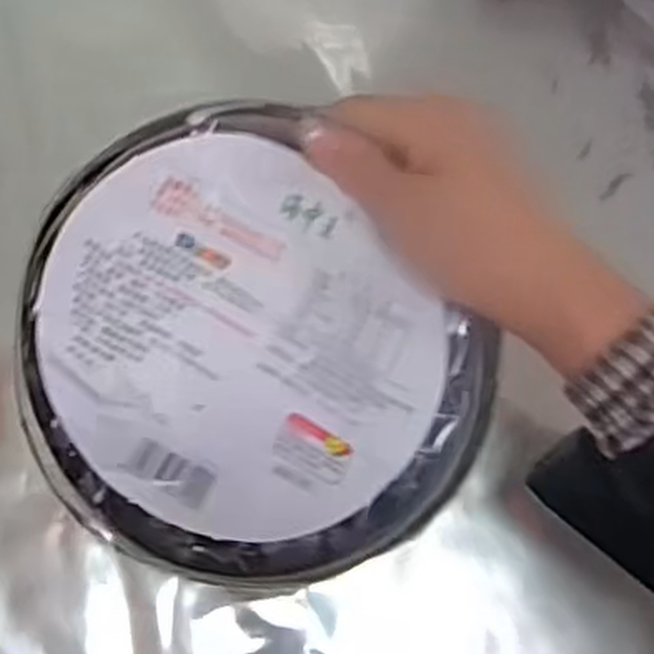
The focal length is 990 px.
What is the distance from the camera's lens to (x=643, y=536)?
0.397m

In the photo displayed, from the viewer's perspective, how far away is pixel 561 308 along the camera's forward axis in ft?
1.208

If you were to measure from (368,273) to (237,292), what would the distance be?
57mm

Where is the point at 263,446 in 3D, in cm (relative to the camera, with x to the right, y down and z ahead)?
(-2.5, 4.7, 38.3)

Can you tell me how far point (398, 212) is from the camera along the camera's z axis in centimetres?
40.4

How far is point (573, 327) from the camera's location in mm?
365

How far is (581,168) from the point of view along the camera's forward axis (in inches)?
20.94

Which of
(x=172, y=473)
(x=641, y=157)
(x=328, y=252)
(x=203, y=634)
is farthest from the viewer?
(x=641, y=157)

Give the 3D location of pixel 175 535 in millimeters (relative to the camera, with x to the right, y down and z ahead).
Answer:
(-58, 79, 370)

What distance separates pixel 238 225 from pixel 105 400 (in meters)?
0.089

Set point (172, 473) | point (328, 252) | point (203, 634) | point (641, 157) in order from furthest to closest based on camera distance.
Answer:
point (641, 157) > point (203, 634) > point (328, 252) > point (172, 473)

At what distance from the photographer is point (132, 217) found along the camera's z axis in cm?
38.4

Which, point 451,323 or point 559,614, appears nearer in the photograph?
point 451,323

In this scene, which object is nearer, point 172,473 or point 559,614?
point 172,473

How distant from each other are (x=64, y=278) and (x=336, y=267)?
110 millimetres

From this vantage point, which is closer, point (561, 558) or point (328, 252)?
point (328, 252)

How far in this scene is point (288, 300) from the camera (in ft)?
1.295

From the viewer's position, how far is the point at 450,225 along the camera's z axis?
0.392 m

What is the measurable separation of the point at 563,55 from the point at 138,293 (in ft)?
0.951

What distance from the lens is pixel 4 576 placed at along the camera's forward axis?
0.450 m

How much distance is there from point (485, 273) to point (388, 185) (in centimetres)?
5.3

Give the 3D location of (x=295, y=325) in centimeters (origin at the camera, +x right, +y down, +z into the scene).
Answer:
(-1.3, 0.0, 39.3)
